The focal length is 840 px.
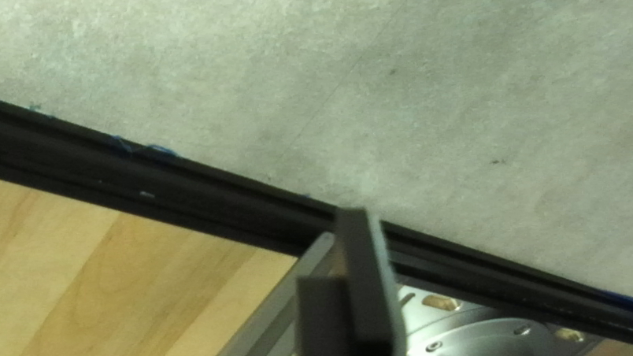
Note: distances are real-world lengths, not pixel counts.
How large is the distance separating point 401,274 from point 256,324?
0.427 ft

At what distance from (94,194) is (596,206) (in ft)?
0.881

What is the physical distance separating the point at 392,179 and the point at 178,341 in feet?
0.470

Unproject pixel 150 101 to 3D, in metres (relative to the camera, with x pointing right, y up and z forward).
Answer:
(-0.062, 0.028, 0.308)

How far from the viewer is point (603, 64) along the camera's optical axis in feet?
1.225

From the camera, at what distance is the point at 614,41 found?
1.199 feet

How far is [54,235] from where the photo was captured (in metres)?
0.350

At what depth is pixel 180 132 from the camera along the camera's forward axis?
0.324 meters

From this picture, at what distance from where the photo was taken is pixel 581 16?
0.349 metres

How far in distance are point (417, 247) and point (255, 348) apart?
0.484 feet

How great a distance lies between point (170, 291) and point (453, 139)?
0.494 feet

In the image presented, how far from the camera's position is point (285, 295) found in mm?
315

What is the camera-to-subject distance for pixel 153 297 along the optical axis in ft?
1.309

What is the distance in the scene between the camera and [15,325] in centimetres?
38.0

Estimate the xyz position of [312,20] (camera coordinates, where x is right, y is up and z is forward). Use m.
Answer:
(-0.002, 0.057, 0.307)

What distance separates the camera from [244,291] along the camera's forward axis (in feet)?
1.374

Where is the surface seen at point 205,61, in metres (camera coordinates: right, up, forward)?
(-0.040, 0.042, 0.304)
